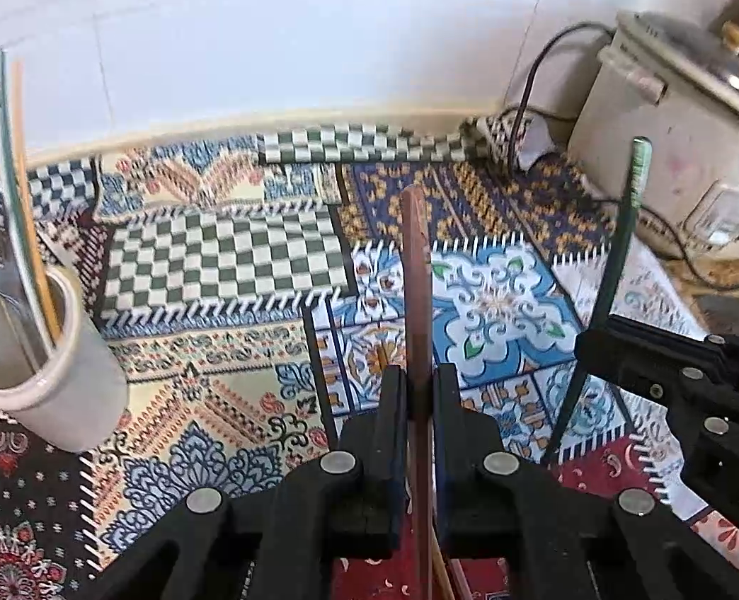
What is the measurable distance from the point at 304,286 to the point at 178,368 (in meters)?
0.12

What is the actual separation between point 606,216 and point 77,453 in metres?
0.51

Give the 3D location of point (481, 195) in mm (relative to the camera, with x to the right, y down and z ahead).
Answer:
(114, -107, 427)

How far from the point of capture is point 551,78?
1.455 ft

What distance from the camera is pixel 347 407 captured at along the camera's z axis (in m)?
0.28

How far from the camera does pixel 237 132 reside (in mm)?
398

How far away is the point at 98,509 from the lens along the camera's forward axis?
216 mm

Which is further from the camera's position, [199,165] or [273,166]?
[273,166]

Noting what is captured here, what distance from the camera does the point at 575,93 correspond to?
46.3 cm

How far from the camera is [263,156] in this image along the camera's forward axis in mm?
389

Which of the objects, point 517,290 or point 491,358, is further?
point 517,290

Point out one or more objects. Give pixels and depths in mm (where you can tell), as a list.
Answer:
- brown chopstick (418,267)
- patterned cloth (252,252): 348 mm
- white cup (47,359)

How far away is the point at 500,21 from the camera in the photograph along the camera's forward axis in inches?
14.61

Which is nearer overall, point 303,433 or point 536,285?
point 303,433

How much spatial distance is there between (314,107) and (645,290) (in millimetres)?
375

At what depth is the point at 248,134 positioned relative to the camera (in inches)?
15.79

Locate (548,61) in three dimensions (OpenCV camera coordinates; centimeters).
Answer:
(20.4, -27.9, 42.3)

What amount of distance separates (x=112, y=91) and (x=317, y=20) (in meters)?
0.21
